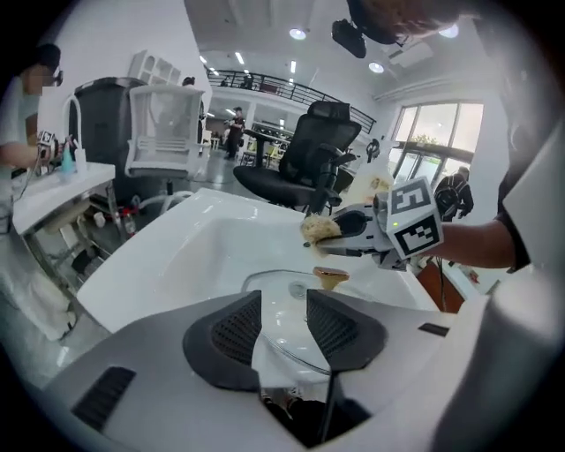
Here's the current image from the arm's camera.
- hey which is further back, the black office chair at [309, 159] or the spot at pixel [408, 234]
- The black office chair at [309, 159]
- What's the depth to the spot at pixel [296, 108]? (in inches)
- 162.1in
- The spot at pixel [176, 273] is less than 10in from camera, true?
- Yes
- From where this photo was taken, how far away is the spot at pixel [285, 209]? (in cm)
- 42.4cm
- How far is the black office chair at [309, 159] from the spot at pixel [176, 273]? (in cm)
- 101.0cm
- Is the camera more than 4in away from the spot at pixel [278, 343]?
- Yes
